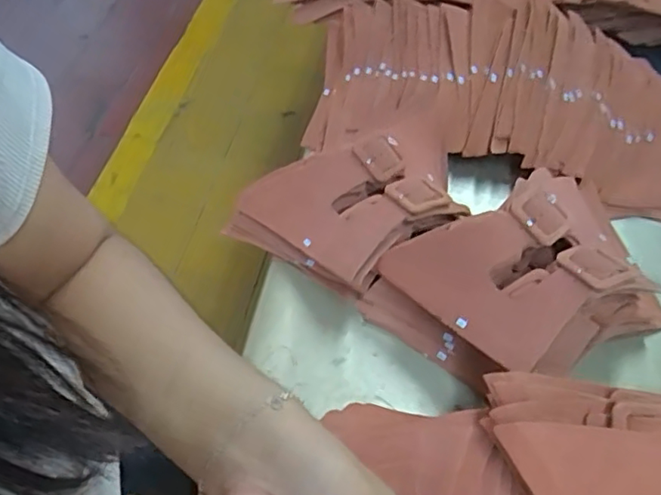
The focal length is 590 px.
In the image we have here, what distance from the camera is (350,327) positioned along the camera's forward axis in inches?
21.37

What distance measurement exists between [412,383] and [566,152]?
28.8cm

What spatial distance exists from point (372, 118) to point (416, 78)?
0.215 ft

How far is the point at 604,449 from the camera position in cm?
36.3

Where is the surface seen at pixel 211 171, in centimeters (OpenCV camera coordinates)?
(-33.1, -21.0, 163.0)

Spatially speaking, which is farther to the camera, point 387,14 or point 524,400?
point 387,14

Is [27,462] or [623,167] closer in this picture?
[27,462]

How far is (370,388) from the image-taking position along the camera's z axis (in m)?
0.51

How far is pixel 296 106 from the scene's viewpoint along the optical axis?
5.524ft

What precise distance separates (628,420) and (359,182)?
11.90 inches

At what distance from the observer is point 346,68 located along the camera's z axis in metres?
0.70

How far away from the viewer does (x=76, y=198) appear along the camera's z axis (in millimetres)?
341

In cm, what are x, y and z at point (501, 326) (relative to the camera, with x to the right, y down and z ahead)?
(13.0, 6.0, 45.5)

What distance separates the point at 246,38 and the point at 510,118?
140.8cm

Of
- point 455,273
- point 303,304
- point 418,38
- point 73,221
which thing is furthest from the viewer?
point 418,38

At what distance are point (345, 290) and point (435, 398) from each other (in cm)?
12.7

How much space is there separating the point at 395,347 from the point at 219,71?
151.9cm

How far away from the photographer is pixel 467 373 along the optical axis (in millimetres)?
509

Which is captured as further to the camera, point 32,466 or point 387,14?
point 387,14

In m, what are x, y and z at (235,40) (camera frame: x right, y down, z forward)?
(-0.301, -0.655, 1.861)

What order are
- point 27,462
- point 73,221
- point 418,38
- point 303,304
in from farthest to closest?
point 418,38, point 303,304, point 73,221, point 27,462

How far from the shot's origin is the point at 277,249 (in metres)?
0.57

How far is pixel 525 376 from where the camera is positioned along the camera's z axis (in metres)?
0.42
